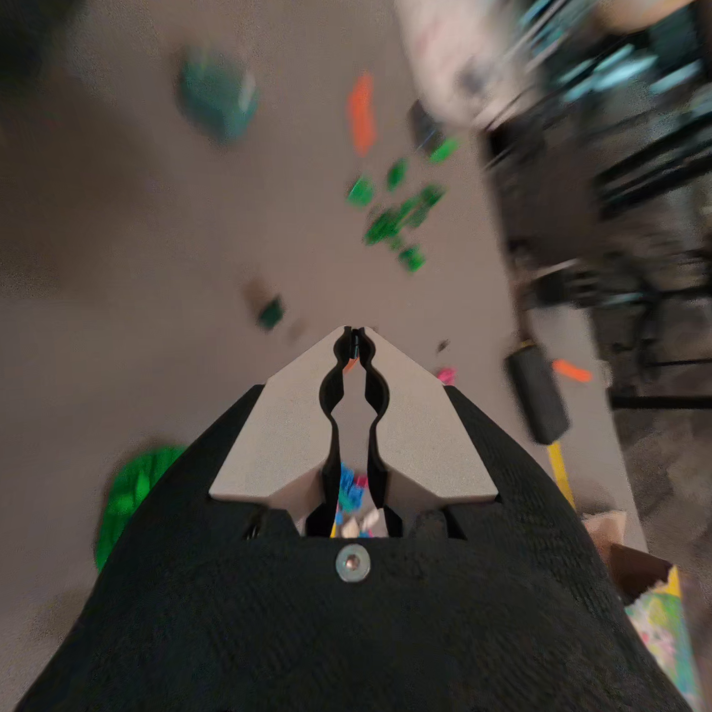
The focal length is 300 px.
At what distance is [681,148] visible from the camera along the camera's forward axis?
2391 mm

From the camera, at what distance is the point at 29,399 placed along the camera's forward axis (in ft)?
0.664

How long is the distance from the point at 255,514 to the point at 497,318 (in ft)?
1.390

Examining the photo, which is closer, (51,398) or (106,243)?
(51,398)

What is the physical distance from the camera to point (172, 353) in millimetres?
242

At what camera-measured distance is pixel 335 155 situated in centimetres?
33.0

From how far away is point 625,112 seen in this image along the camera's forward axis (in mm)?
2342

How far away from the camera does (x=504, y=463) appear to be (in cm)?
7.1

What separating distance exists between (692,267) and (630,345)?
1600 mm

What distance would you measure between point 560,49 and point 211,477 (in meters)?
2.787

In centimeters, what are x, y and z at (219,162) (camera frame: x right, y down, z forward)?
(-12.6, -17.8, 27.5)

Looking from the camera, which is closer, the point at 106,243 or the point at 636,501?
the point at 106,243

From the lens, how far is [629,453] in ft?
5.765

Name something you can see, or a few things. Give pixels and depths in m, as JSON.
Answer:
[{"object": "black cylinder", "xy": [537, 396], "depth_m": 0.397}]

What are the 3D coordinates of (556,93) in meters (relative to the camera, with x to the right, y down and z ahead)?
(0.304, -0.398, 0.453)

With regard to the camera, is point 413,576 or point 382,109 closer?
point 413,576

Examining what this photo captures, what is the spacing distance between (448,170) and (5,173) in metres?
0.438

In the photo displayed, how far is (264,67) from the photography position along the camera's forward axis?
304 millimetres
